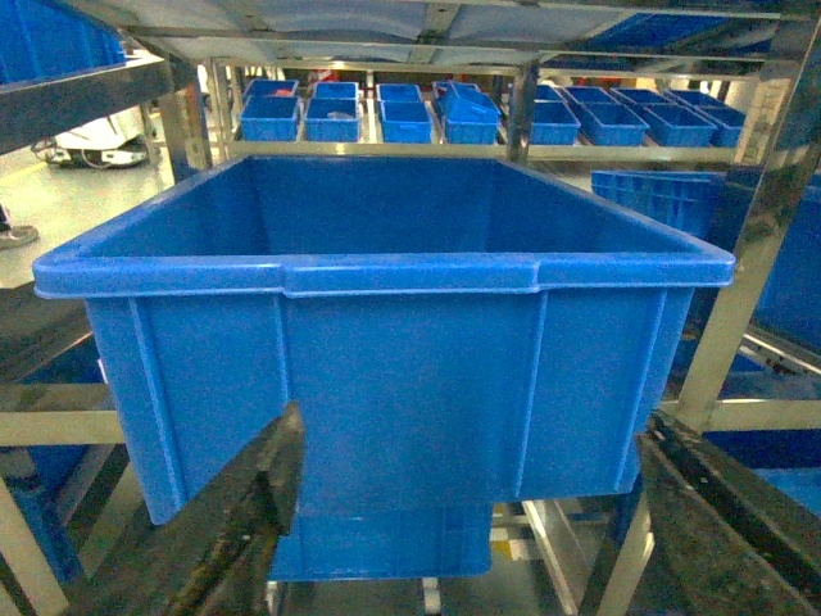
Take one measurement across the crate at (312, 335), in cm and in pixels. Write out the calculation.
Real size: about 30.6 cm
Endpoints: (98, 344), (683, 321)
Size in the image = sqrt((683 - 98)^2 + (344 - 321)^2) = 585 px
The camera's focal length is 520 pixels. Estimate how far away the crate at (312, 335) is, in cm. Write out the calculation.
Depth = focal length * real size / size in the image = 520 * 30.6 / 585 = 27.2 cm
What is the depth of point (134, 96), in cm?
77.4
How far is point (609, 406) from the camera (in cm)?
30.5
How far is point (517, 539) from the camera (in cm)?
114.1
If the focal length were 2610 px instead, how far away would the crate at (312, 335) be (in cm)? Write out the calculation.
Depth = focal length * real size / size in the image = 2610 * 30.6 / 585 = 136.5 cm
